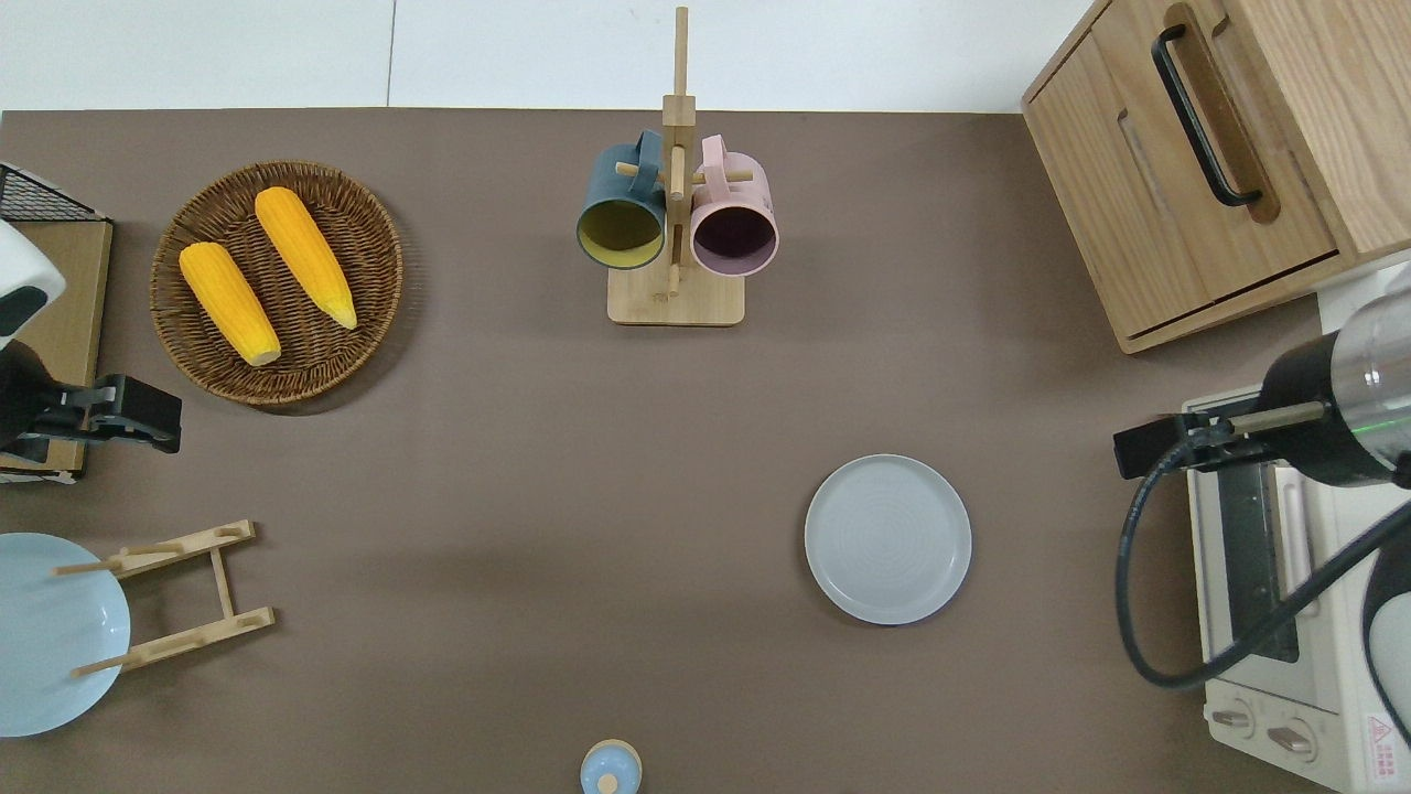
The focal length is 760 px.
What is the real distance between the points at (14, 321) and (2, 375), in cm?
4.2
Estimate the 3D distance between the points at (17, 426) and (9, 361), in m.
0.038
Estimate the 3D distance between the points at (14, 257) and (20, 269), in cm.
0.8
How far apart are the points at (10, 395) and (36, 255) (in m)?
0.084
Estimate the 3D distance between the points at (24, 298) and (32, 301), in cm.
0.5
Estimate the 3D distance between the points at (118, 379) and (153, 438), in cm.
6.3
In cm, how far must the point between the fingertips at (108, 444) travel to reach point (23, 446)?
4.7
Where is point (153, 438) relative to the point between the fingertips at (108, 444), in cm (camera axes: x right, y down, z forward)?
6.0, -0.7, -3.7
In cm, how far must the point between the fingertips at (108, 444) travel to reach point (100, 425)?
7.2
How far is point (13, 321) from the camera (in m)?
0.395
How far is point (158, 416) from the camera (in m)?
0.512
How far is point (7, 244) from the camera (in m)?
0.394
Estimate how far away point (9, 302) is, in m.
0.388
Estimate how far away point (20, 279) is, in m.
0.389
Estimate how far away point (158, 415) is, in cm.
51.2
